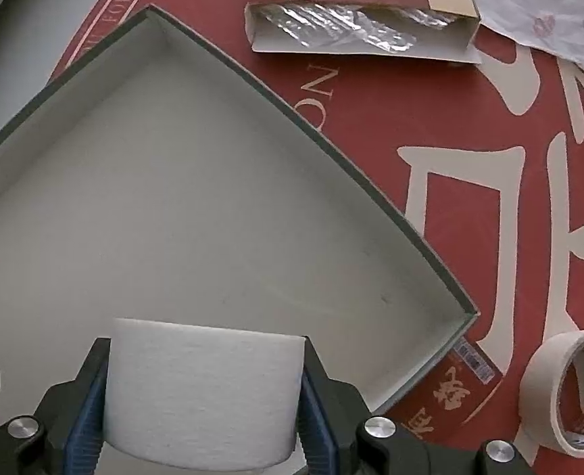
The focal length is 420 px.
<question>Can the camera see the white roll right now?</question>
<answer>Yes</answer>
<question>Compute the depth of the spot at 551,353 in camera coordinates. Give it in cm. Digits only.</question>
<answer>15.9</answer>
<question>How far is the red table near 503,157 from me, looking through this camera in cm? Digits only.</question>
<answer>18.8</answer>
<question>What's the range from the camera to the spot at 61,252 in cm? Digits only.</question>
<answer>18.3</answer>
